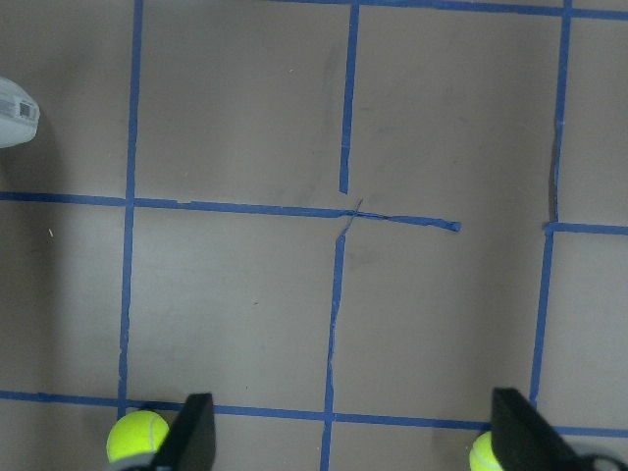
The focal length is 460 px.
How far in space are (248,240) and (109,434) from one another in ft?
0.843

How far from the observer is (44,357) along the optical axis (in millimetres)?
528

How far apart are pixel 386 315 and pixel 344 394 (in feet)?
0.340

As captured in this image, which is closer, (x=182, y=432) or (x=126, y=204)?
(x=182, y=432)

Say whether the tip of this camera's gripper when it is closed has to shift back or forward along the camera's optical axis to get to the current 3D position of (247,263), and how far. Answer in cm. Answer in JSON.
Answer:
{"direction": "forward", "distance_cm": 36.0}

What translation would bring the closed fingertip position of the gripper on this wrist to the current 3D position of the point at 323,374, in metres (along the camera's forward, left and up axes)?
(0.364, 0.003, -0.100)

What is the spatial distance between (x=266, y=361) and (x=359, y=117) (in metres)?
0.298

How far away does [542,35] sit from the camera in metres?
0.505

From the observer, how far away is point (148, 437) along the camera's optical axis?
48.4 centimetres

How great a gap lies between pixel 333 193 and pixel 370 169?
50 millimetres

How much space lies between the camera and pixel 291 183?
51.6 cm

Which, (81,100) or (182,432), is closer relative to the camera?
(182,432)

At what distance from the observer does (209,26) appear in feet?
1.670

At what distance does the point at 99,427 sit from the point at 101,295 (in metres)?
0.155

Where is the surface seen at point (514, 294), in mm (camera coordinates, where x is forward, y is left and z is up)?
(518, -227, -66)

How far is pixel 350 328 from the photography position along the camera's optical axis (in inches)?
20.54

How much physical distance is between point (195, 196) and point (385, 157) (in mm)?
219

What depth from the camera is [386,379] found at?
524 mm

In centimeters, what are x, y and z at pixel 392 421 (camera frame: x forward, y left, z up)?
(52.6, -8.9, -21.3)

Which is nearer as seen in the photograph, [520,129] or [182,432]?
[182,432]

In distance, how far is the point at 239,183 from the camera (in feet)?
1.694

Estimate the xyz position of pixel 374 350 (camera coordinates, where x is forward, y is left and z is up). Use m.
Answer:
(0.522, -0.068, -0.130)

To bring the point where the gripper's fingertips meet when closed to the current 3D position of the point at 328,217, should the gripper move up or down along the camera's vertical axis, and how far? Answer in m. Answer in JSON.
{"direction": "up", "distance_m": 0.080}

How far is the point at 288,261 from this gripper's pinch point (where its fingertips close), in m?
0.363

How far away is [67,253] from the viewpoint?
1.713ft
